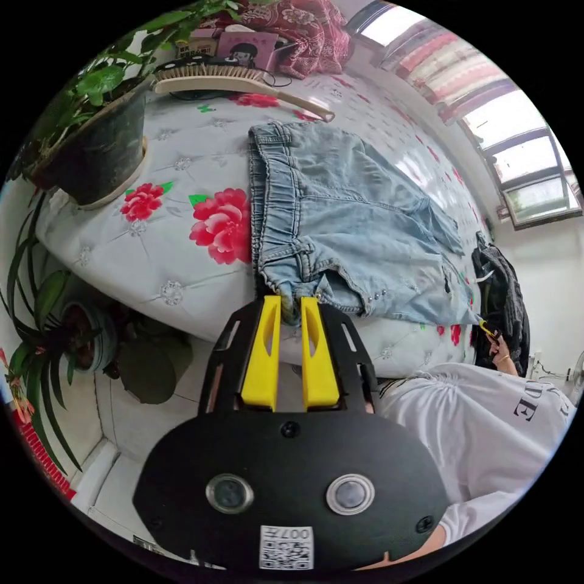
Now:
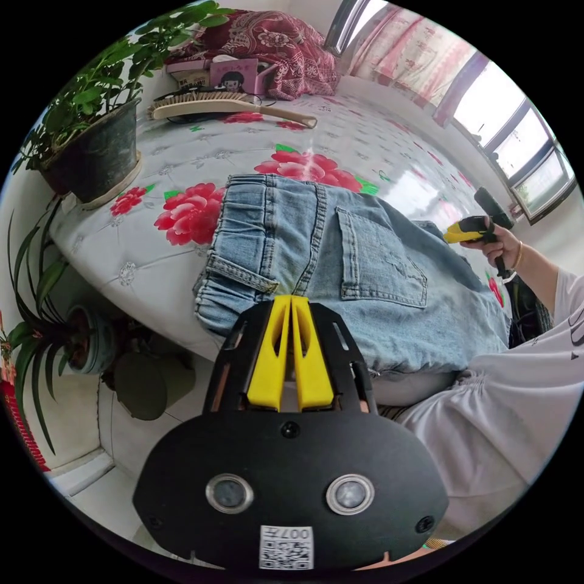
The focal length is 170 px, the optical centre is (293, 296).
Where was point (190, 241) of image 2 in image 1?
[236, 260]
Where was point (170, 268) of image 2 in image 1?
[221, 287]
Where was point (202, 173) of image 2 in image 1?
[228, 174]
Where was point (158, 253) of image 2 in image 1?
[204, 272]
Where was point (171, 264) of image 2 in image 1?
[222, 284]
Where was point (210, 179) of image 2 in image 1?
[239, 184]
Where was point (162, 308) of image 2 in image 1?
[219, 323]
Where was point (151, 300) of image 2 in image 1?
[206, 318]
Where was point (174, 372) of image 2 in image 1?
[177, 352]
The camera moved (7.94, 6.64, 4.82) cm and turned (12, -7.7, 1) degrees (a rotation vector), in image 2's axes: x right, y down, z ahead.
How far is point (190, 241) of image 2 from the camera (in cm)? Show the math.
In image 1: (236, 260)
Lens distortion: too large to triangulate
Estimated depth ≈ 17.9 cm
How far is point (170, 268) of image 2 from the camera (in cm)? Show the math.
In image 1: (221, 287)
Lens distortion: too large to triangulate
Estimated depth ≈ 16.5 cm
